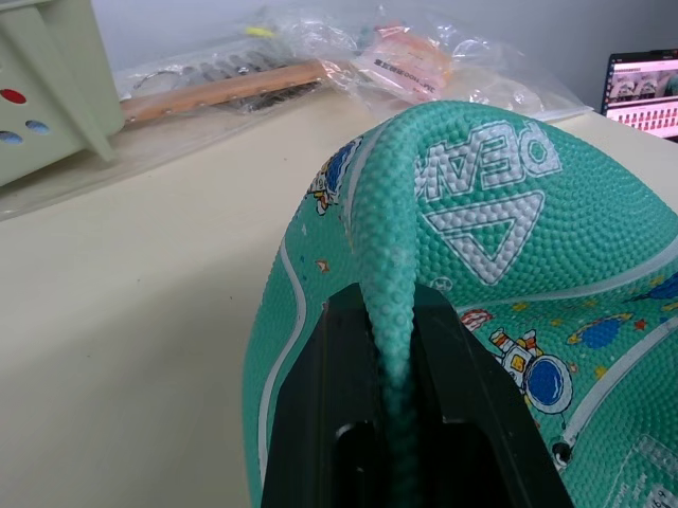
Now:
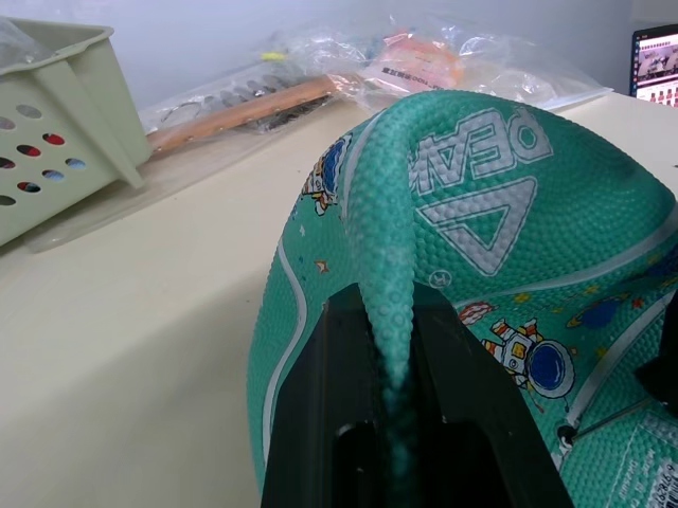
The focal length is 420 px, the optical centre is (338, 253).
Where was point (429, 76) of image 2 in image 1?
[421, 74]
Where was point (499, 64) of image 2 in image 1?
[491, 70]
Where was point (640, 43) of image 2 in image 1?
[615, 66]
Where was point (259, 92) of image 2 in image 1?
[242, 69]
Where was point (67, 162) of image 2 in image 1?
[27, 124]
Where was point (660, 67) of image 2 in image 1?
[629, 91]
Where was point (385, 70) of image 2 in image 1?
[377, 62]
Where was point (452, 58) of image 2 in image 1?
[445, 59]
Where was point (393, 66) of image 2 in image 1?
[386, 59]
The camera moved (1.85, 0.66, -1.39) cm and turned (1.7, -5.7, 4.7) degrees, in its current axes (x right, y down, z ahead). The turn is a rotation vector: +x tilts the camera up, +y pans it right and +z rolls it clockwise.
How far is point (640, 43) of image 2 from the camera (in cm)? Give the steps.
Same point in image 1: (615, 66)
Lens distortion: small
Corrected for the turn = (615, 66) rotated by (-1.7, 5.7, -4.7) degrees = (657, 43)
Disparity in x = 657 - 640 = 17 px
Pixels from centre = 657 - 338 = 319 px
Depth = (focal length × move right - pixels from centre × move ahead) / disparity = (420 × 1.85 - 319 × (-1.39)) / 17 = (777 - (-443.41)) / 17 = 1220.41 / 17 = 71.8 cm
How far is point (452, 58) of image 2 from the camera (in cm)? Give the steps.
Same point in image 1: (445, 59)
Lens distortion: small
Corrected for the turn = (445, 59) rotated by (-1.7, 5.7, -4.7) degrees = (473, 59)
Disparity in x = 473 - 452 = 21 px
Pixels from centre = 473 - 338 = 135 px
Depth = (focal length × move right - pixels from centre × move ahead) / disparity = (420 × 1.85 - 135 × (-1.39)) / 21 = (777 - (-187.65)) / 21 = 964.65 / 21 = 45.9 cm
